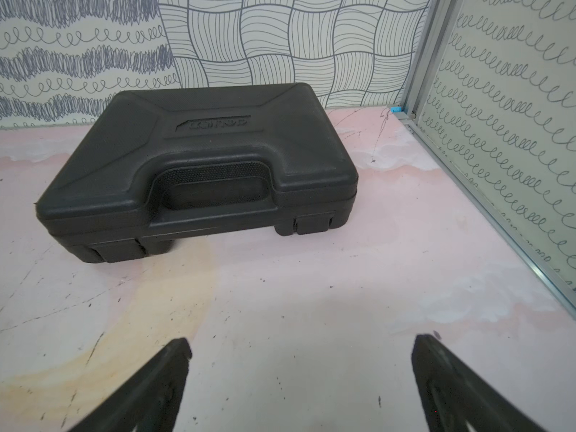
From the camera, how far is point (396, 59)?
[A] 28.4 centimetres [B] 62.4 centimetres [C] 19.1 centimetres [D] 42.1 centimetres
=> [D] 42.1 centimetres
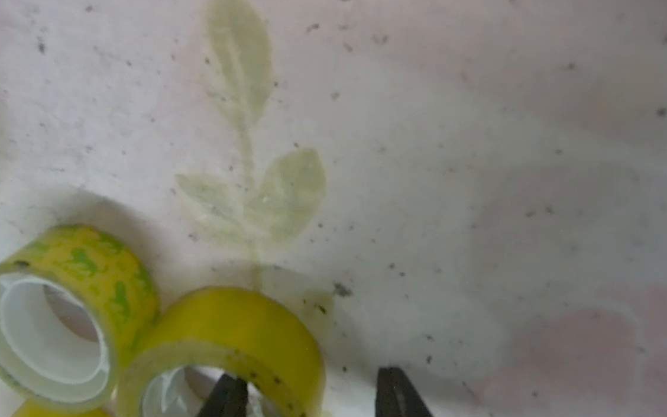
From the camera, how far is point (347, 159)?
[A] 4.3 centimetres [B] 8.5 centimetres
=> [B] 8.5 centimetres
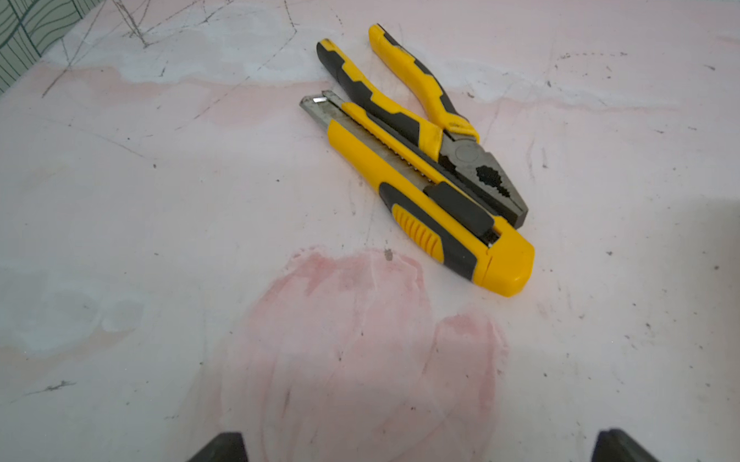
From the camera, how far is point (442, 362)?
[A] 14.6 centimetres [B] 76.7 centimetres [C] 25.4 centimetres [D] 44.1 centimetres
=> [A] 14.6 centimetres
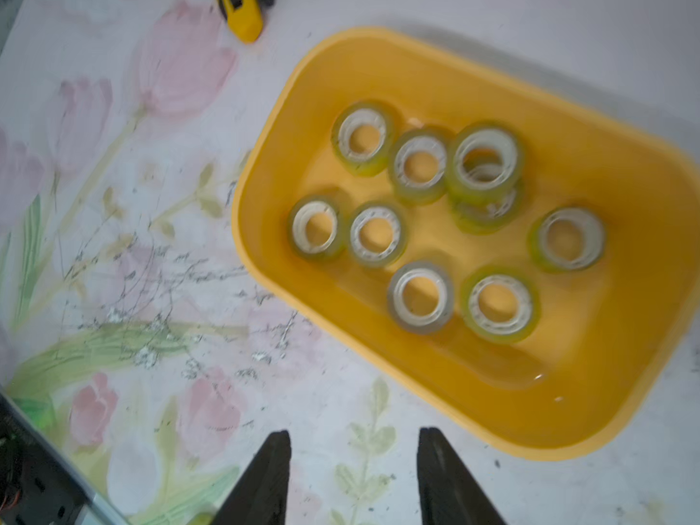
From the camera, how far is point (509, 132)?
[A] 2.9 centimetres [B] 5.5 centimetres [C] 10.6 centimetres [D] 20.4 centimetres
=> [D] 20.4 centimetres
